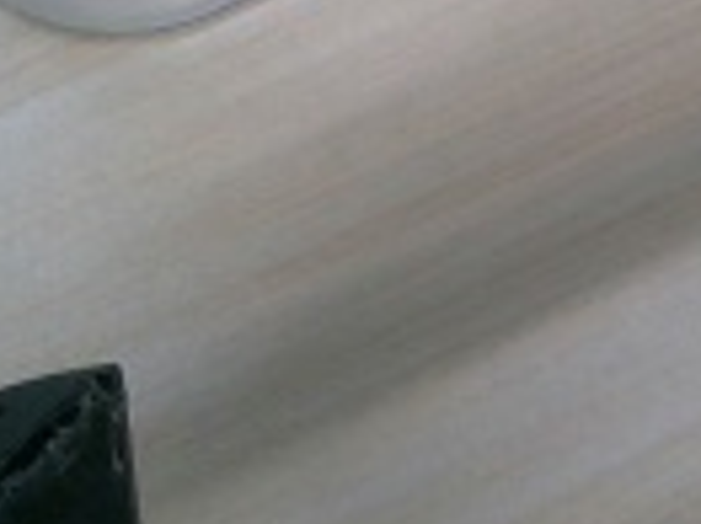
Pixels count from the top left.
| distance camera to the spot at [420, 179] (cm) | 16.4 |
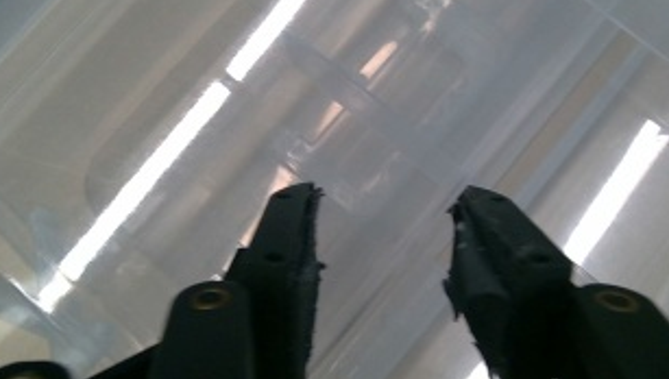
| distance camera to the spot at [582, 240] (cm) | 25.6 |
